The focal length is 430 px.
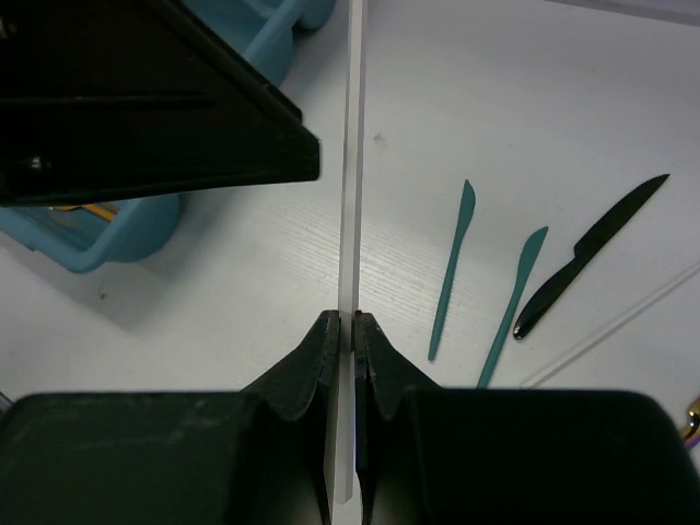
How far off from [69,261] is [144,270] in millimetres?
97

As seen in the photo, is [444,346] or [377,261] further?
[377,261]

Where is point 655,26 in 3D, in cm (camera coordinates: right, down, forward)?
(33.9, -25.6, 46.7)

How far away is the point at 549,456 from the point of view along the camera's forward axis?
0.100 feet

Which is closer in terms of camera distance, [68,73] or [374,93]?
[68,73]

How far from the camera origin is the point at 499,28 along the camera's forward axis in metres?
0.51

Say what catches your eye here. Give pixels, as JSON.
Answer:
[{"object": "white utensil", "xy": [352, 219]}]

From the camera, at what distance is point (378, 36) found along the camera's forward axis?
0.55 m

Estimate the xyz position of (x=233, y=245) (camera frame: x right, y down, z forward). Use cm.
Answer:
(-12.2, -1.6, 46.7)

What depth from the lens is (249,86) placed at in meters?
0.11

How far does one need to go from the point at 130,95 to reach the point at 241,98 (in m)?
0.03

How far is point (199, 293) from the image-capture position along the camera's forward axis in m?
0.45

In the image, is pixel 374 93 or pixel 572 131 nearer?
pixel 572 131

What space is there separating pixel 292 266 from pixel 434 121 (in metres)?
0.22

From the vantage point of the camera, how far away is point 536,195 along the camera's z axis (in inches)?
16.47

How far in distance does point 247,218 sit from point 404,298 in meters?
0.20

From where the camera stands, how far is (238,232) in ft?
1.55

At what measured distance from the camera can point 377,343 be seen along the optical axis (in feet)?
0.35
